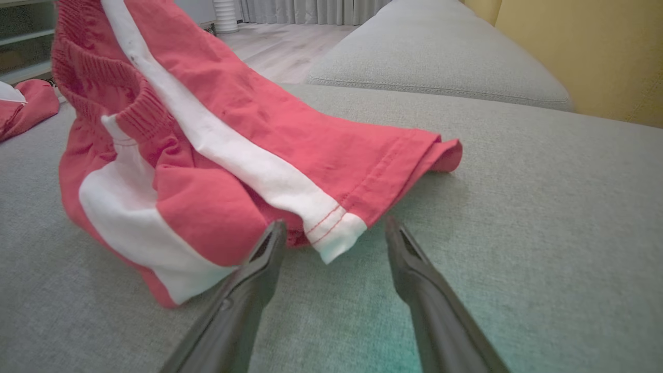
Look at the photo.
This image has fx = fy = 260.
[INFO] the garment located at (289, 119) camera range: 16.7cm
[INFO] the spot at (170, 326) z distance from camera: 12.3cm
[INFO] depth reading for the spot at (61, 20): 14.0cm
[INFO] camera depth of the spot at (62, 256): 15.2cm
